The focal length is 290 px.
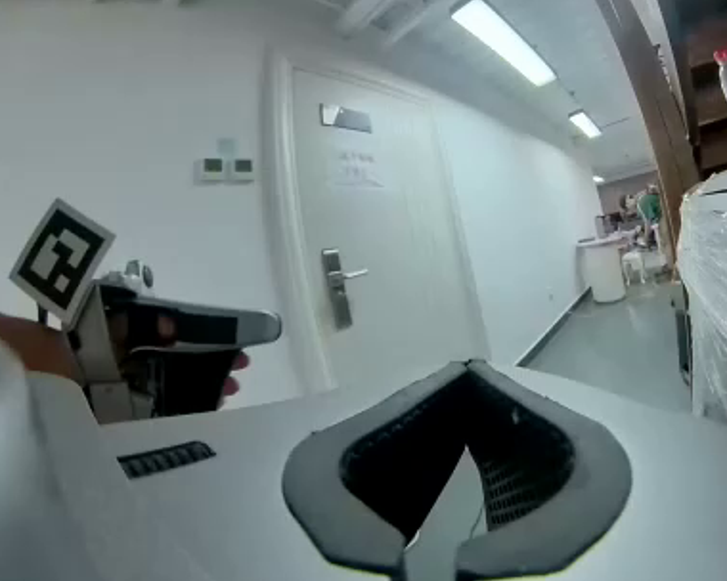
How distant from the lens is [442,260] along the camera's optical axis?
1600 millimetres

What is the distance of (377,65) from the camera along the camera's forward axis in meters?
1.409

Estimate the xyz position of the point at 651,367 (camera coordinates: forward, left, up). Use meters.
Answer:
(1.216, -1.667, -0.600)

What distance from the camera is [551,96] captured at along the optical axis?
2190 mm

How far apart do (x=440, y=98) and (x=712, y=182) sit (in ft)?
6.124

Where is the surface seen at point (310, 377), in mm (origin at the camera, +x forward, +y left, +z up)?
(1196, 211, -340)

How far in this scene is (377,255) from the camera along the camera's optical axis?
1.384m

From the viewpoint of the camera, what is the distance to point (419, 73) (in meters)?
1.583

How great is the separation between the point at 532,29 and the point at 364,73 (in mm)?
1387

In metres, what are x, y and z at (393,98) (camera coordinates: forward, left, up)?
(1.454, -0.111, 1.102)

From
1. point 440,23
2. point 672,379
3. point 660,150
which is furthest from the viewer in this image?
point 440,23

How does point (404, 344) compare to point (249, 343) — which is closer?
point (249, 343)

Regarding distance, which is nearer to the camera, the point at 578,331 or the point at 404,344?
the point at 404,344

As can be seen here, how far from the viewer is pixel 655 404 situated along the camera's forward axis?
3.195 feet

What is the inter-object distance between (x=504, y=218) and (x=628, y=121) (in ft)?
10.001

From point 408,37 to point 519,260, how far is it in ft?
6.303

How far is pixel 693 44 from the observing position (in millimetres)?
261

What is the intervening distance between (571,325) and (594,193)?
2.449m

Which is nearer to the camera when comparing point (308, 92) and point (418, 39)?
point (308, 92)

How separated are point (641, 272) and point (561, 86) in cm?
248.3

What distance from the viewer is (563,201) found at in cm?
272.0

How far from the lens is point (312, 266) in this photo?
122.4cm

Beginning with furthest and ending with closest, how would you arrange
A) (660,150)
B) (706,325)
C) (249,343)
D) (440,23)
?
1. (440,23)
2. (660,150)
3. (706,325)
4. (249,343)
